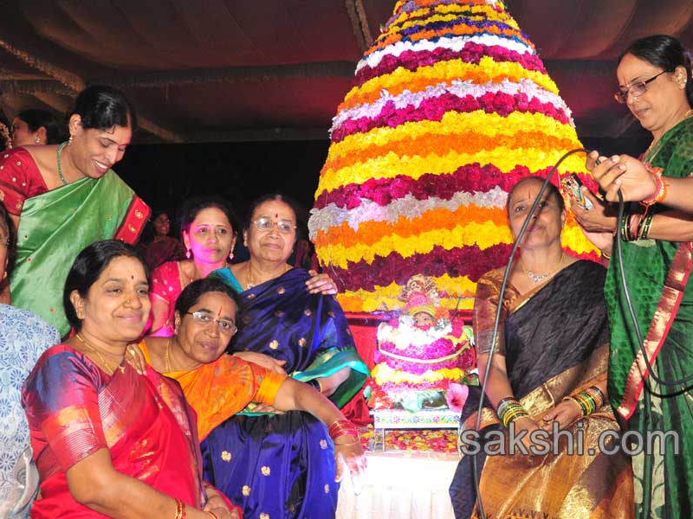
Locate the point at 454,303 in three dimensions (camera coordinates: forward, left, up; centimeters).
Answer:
(379, -60, -24)

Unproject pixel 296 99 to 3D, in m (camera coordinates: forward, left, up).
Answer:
(8.53, 0.63, 2.03)

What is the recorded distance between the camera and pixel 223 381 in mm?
2552

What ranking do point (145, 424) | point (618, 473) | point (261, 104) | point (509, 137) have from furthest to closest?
point (261, 104) > point (509, 137) > point (618, 473) > point (145, 424)

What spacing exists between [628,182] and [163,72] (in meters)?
7.37

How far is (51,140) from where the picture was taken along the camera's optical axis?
364 cm

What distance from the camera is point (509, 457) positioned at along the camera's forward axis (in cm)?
249

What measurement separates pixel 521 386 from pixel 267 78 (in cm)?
610

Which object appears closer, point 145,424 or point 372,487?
point 145,424

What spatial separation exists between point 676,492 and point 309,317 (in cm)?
155

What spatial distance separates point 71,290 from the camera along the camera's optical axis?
6.88ft

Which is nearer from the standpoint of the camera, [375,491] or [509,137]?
[375,491]

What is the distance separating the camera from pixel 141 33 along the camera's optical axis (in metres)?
6.68

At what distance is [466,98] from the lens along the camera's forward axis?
396 cm

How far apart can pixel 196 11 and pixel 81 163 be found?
3.99 meters

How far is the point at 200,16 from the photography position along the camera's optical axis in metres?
6.38

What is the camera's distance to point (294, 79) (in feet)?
26.1

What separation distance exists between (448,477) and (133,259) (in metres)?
1.47

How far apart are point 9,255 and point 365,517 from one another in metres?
1.66

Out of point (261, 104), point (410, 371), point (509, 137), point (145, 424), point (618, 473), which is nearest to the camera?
point (145, 424)

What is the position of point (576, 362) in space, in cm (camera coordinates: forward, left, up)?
(262, -89, -40)

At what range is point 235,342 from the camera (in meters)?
2.90
